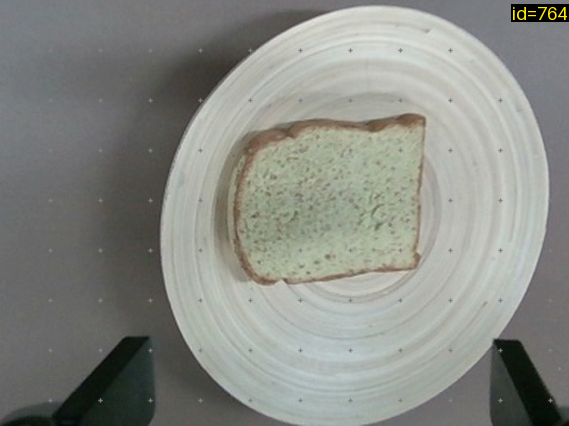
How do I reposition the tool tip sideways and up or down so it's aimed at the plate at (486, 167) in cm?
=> right: 11.2; up: 2.8
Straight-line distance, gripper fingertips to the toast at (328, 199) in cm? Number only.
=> 22.7
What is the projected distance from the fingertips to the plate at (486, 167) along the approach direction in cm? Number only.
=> 29.3
